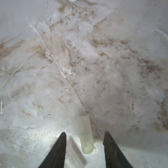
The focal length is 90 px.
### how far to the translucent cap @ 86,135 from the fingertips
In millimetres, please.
22 millimetres.

